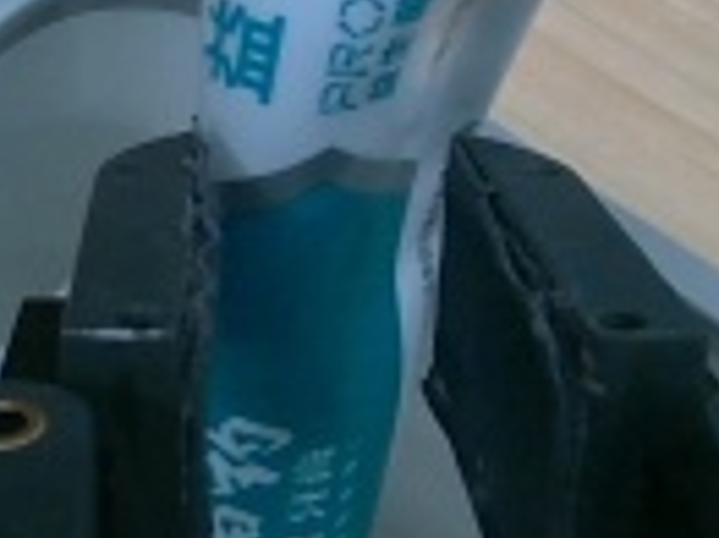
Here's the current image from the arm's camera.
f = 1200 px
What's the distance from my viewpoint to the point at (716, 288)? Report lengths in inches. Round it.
Approx. 5 inches
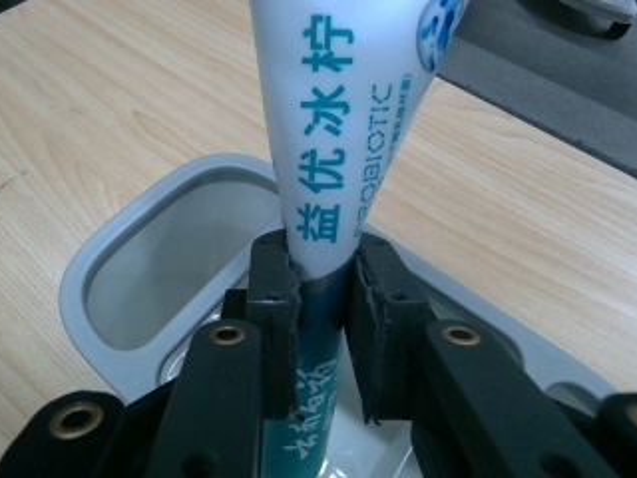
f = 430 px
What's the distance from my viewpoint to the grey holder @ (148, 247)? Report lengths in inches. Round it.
Approx. 5 inches
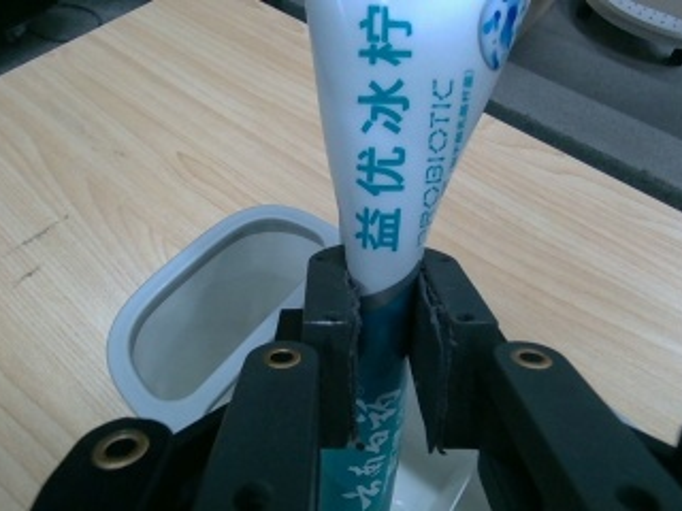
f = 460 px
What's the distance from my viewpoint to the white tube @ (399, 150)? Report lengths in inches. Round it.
Approx. 3 inches
